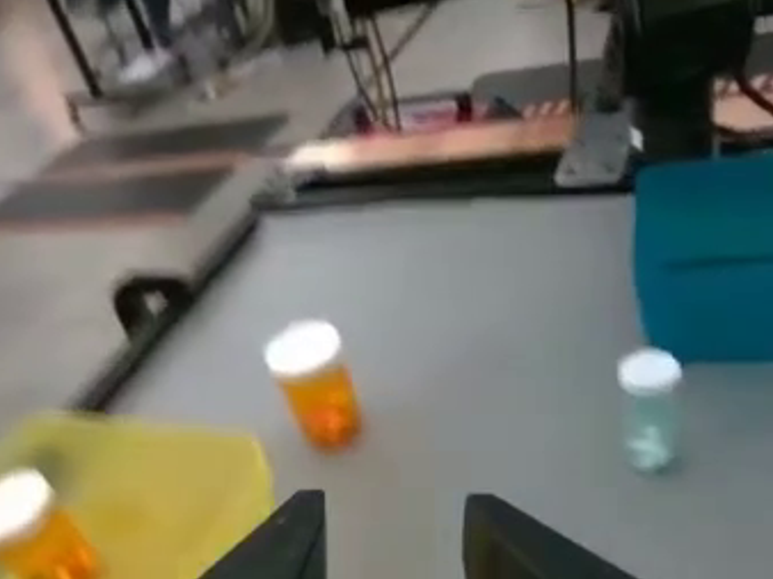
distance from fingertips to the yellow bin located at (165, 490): 377 millimeters
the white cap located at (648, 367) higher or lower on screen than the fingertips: higher
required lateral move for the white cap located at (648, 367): right
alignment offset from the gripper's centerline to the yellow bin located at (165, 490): left: 116 millimeters; down: 161 millimeters
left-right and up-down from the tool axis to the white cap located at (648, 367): right: 141 millimeters; down: 53 millimeters
